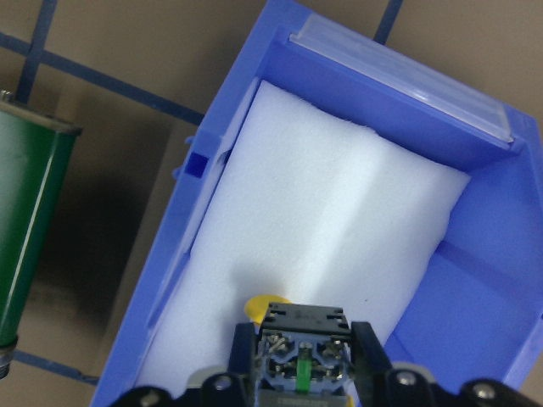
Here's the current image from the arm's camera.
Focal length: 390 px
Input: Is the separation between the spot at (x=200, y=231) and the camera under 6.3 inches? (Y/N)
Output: N
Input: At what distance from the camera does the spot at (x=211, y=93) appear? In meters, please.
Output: 0.30 meters
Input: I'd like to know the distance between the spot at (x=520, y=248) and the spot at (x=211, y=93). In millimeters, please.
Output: 234 millimeters
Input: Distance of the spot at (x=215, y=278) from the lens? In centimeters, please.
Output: 30 centimeters
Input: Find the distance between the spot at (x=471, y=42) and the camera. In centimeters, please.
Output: 31 centimeters
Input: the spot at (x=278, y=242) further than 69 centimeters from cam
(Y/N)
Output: N
